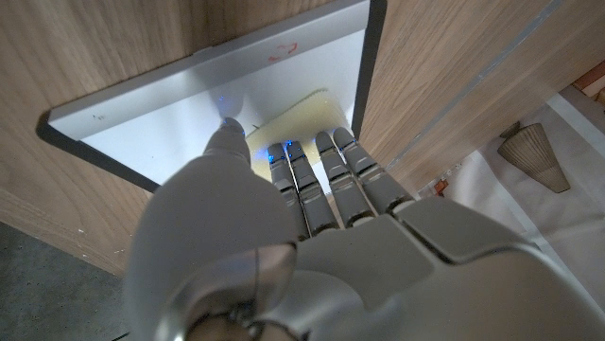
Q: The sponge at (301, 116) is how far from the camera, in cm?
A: 15.0 centimeters.
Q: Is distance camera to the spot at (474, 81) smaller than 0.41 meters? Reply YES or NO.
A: YES.
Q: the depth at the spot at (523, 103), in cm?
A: 34.6 centimeters.
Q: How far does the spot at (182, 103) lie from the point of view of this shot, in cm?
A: 13.4 centimeters.
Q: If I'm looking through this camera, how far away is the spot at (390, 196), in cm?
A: 8.9 centimeters.
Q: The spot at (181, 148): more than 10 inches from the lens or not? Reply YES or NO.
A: NO.
